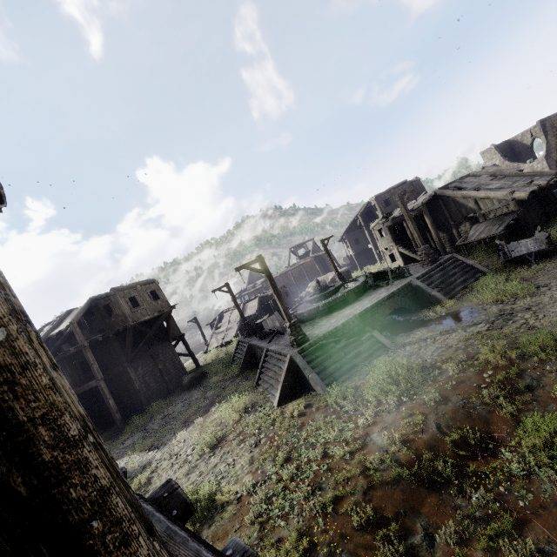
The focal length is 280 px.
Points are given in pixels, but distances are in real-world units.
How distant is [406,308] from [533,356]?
7.21 metres

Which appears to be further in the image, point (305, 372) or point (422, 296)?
point (422, 296)

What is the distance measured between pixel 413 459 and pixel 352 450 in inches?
60.9

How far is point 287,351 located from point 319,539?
783 cm

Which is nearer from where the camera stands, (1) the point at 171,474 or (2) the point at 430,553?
(2) the point at 430,553

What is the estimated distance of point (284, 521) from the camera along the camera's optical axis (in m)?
6.05

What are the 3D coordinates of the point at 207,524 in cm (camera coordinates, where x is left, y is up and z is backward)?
(186, -644, -730)

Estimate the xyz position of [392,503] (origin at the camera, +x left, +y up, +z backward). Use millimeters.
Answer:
(-2332, -4620, -5719)

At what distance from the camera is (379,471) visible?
253 inches

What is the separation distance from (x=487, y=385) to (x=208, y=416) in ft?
40.8

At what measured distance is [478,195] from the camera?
21406 mm

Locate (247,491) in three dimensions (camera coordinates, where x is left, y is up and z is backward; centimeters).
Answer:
(86, -591, -773)

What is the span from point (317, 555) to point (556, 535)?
394 centimetres

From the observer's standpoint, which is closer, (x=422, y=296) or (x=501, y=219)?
(x=422, y=296)

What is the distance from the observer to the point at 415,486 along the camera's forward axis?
233 inches

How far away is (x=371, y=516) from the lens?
18.4ft

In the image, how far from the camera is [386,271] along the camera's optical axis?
1736 cm

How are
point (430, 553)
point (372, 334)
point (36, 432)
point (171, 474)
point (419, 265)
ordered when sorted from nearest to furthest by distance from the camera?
point (36, 432), point (430, 553), point (171, 474), point (372, 334), point (419, 265)

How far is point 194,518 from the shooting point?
24.3 ft

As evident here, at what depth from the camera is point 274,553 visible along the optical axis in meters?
5.52

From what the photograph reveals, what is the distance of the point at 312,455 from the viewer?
7.96 meters

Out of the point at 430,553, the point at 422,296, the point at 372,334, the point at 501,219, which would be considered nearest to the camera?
the point at 430,553

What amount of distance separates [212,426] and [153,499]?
12395 mm
